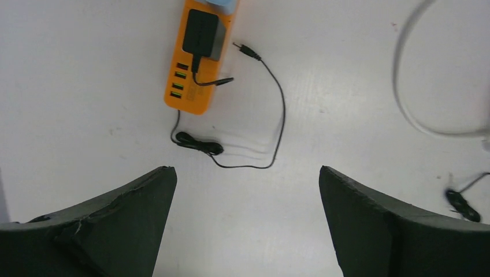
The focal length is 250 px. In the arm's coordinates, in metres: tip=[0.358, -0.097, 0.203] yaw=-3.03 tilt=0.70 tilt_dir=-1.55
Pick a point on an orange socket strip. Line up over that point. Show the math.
Orange socket strip: pixel (188, 97)
Going straight down, the gripper lands at: (238, 132)
Error right in the picture ~ -0.054 m
Error up in the picture ~ 0.044 m
Picture right, in the arm's axes = (cos(yaw), sin(yaw)) = (cos(-3.03), sin(-3.03)) = (-0.994, -0.111)
Picture up, in the arm's axes = (-sin(yaw), cos(yaw)) = (0.111, -0.994)
Move = error right * picture right + error up * picture up = -0.054 * (-0.994, -0.111) + 0.044 * (0.111, -0.994) = (0.059, -0.038) m
Target = tip + move = (0.358, -0.097) + (0.059, -0.038) = (0.417, -0.135) m
Distance to move = sqrt(0.059**2 + (-0.038)**2) = 0.070 m
Lined up before moving (within 0.02 m)? 0.070 >= 0.02, so no
